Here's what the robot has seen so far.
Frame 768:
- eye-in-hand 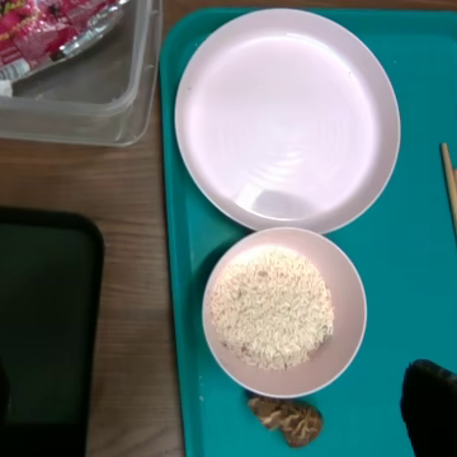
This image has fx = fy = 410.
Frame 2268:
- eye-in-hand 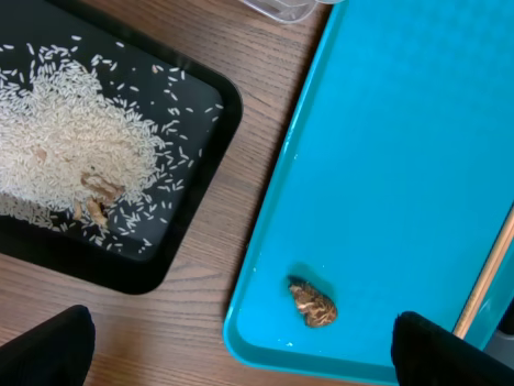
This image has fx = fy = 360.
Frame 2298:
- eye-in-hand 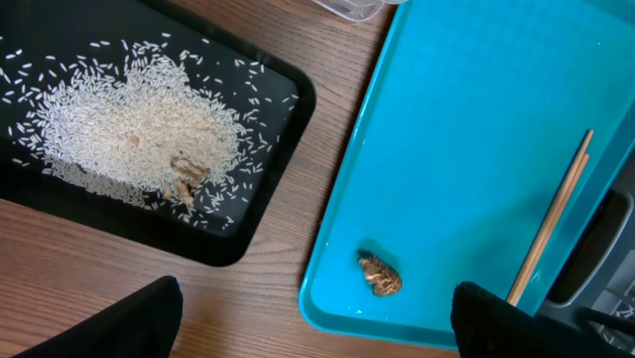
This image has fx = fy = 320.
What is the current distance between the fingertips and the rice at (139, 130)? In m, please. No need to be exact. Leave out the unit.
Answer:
0.24
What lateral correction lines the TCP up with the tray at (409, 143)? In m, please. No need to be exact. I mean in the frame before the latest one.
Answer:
0.15 to the right
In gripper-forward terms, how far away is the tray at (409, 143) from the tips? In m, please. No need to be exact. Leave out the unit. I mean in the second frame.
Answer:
0.24
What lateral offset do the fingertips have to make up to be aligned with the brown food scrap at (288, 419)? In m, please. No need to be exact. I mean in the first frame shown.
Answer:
0.06 to the right
